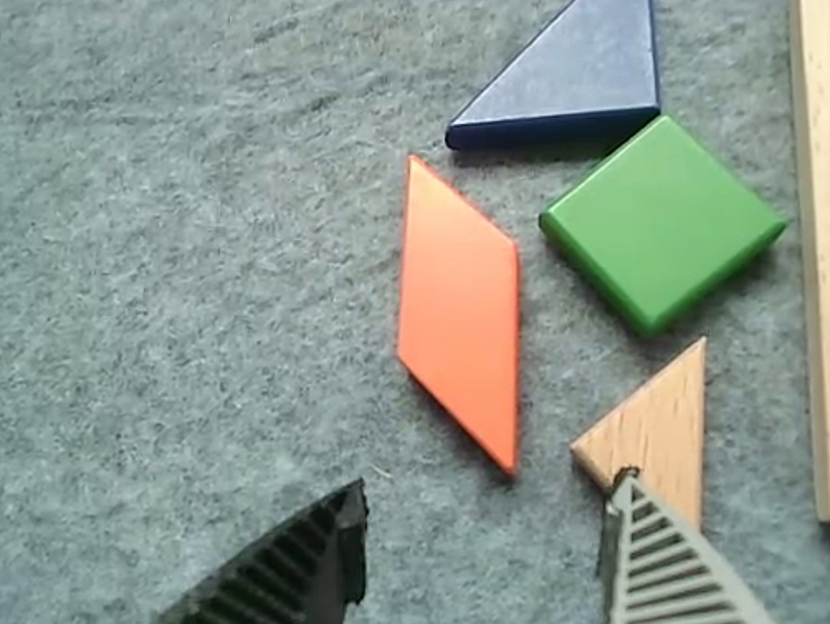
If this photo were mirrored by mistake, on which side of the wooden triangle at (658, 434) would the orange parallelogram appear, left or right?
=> right
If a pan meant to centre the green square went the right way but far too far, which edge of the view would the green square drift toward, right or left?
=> left
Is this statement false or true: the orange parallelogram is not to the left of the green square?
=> false
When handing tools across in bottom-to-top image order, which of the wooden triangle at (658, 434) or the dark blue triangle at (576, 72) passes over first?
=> the wooden triangle
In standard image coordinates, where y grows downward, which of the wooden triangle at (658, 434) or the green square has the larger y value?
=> the wooden triangle
